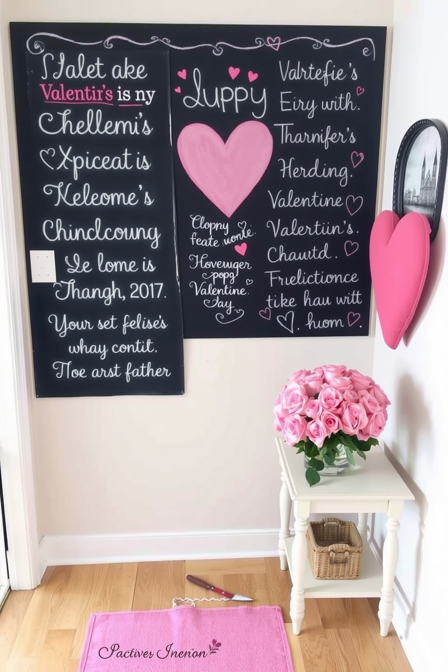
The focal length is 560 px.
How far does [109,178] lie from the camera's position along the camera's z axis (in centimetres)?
204

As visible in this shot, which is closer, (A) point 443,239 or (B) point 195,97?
(A) point 443,239

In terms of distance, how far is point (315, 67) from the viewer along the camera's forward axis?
6.52 feet

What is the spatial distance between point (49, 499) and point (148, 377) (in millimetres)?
664

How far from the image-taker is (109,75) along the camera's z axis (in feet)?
6.43

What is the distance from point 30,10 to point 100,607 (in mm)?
2148

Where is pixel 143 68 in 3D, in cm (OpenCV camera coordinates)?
(-28, -94, 196)

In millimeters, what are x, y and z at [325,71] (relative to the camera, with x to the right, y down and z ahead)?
(362, -945, 1993)

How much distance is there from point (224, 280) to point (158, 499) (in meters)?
0.95

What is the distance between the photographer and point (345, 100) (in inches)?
79.5

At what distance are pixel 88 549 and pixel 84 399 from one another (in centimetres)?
65

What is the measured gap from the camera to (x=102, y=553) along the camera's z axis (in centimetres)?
233

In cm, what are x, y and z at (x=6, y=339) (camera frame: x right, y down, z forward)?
(-78, 1, 199)

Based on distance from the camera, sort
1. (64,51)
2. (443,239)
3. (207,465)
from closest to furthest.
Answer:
(443,239), (64,51), (207,465)

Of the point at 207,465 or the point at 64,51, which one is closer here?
the point at 64,51

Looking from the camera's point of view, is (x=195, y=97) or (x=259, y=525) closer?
(x=195, y=97)

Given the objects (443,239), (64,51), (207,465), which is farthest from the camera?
(207,465)

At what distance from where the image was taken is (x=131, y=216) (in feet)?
6.79

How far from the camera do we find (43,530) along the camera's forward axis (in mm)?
2311

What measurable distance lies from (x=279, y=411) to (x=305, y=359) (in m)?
0.48

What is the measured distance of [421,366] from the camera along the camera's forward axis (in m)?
1.79

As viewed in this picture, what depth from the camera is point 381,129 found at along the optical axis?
80.9 inches

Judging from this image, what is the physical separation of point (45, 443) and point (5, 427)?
0.22 m
